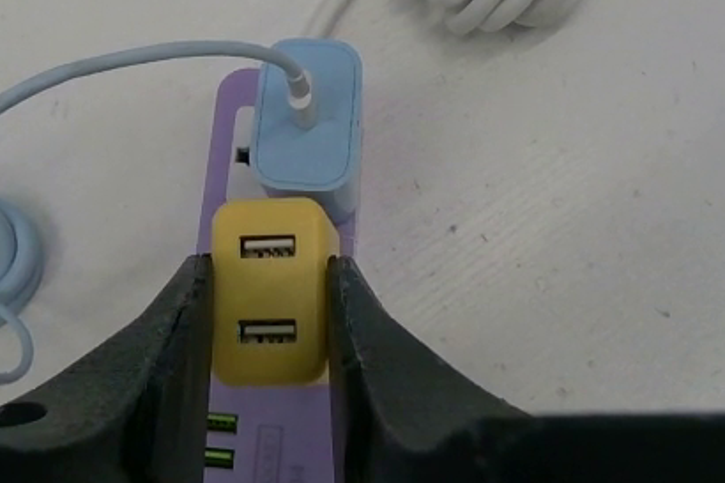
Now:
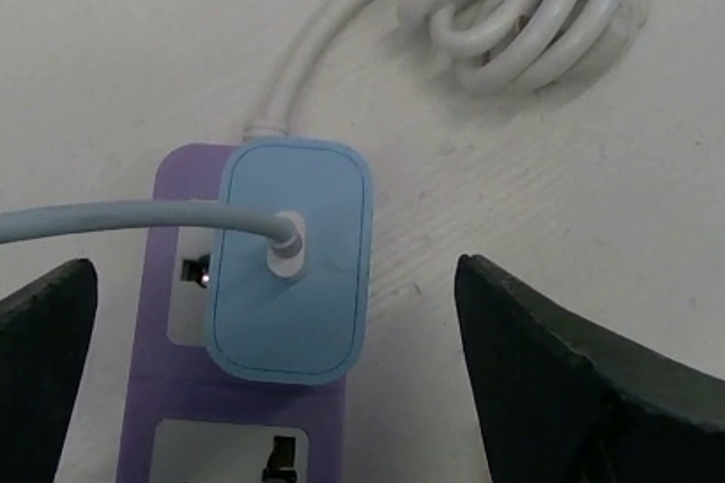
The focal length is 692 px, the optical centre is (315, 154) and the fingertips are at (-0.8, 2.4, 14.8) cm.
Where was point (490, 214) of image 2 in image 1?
[473, 129]
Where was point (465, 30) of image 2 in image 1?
out of view
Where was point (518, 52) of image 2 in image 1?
out of view
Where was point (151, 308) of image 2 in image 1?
[214, 183]
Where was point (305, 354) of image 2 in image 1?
[317, 172]
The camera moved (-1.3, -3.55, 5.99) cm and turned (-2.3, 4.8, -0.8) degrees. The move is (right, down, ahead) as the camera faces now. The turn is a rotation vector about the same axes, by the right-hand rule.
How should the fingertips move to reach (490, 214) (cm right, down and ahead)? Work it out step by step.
Same point in image 1: (473, 129)
Lens distortion: small
With the camera's turn undone = (473, 129) rotated by (2.3, -4.8, 0.8) degrees = (414, 103)
Shift in y = 103 - 214 = -111 px
Pixels from centre = 103 - 154 = -51 px
Depth = (focal length · move down - pixels from centre · move ahead) / shift = (692 · (-3.55) - (-51) · 5.99) / (-111) = (-2456.6 - (-305.49)) / (-111) = -2151.11 / (-111) = 19.4 cm
Right of the camera = (x - centre x) · depth / focal length = (490 - 315) · 19.4 / 692 = 4.9 cm
Down from the camera = (y - centre y) · depth / focal length = (214 - 154) · 19.4 / 692 = 1.7 cm
Offset = (right, down, depth) - fingertips = (4.9, 1.7, 19.4) - (-0.8, 2.4, 14.8) = (5.7, -0.7, 4.6) cm
Would the fingertips close on that exact spot? no
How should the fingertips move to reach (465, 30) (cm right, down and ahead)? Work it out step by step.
Same point in image 1: out of view, so can't triangulate
Depth by eye ≈ 18.6 cm
Right of the camera = (x - centre x) · depth / focal length = (465 - 315) · 18.6 / 692 = 4.0 cm
Down from the camera = (y - centre y) · depth / focal length = (30 - 154) · 18.6 / 692 = -3.3 cm
Offset = (right, down, depth) - fingertips = (4.0, -3.3, 18.6) - (-0.8, 2.4, 14.8) = (4.8, -5.7, 3.8) cm
Would the fingertips close on that exact spot? no
